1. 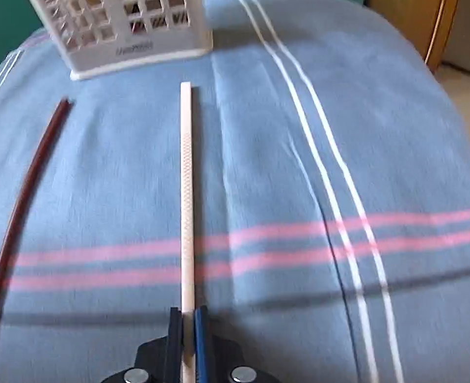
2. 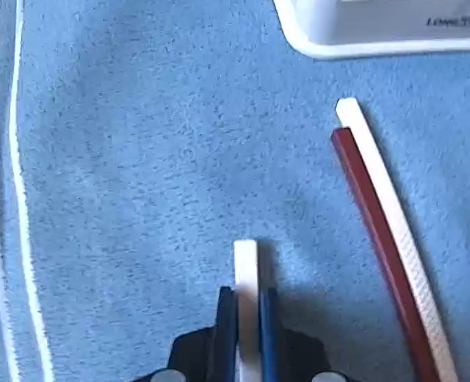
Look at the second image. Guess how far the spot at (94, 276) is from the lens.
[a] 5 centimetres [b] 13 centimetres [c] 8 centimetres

[b] 13 centimetres

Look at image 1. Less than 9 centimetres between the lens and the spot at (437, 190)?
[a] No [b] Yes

[a] No

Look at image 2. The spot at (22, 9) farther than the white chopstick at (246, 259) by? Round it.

4 centimetres.

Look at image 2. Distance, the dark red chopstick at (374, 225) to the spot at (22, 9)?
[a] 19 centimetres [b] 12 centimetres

[a] 19 centimetres

